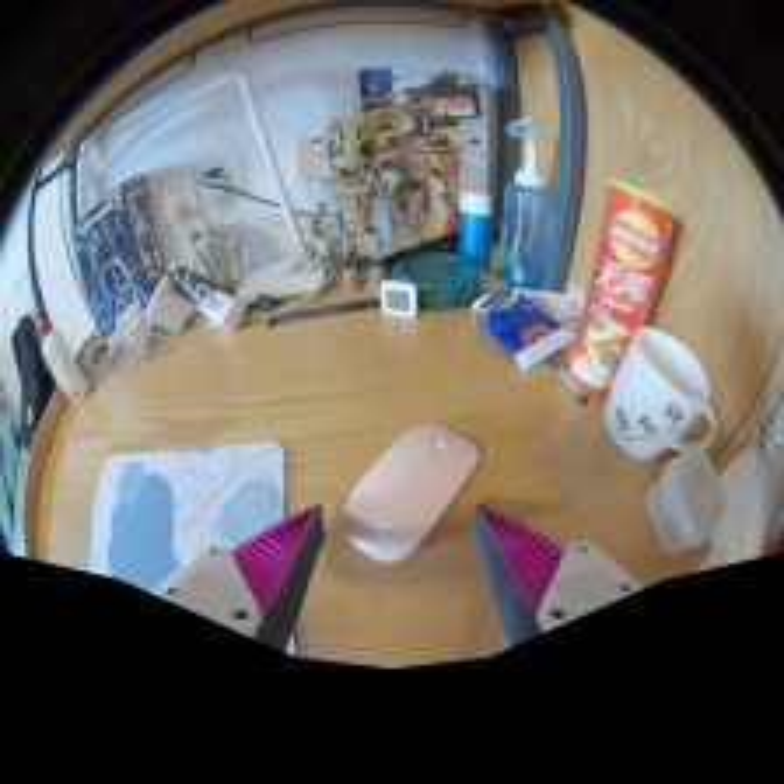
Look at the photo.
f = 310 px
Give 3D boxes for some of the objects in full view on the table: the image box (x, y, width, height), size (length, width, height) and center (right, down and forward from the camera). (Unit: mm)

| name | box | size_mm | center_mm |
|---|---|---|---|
| pink computer mouse | [343, 424, 137, 140] | [111, 58, 19] | [14, 70, 212] |

